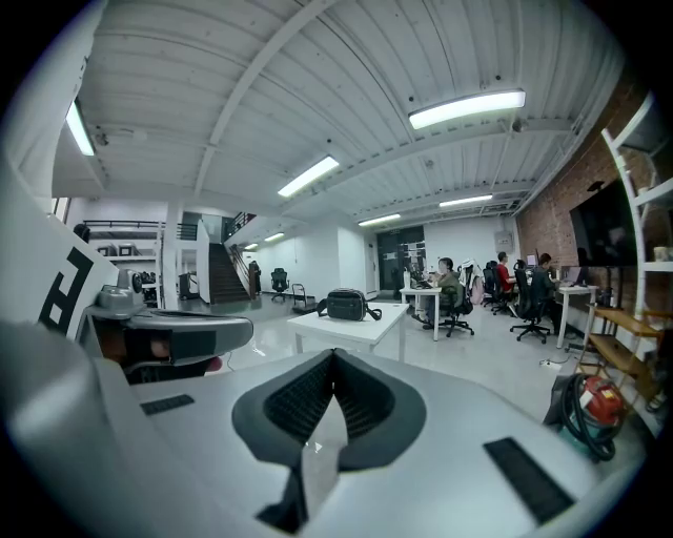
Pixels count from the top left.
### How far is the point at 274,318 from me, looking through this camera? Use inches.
about 135.2 inches

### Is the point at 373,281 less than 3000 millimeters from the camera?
no

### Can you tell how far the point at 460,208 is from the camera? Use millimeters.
about 3383 millimeters

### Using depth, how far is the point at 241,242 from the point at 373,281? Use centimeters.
about 527.3 centimeters

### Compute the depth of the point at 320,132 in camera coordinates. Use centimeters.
about 160.5 centimeters

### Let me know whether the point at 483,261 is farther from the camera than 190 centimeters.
yes

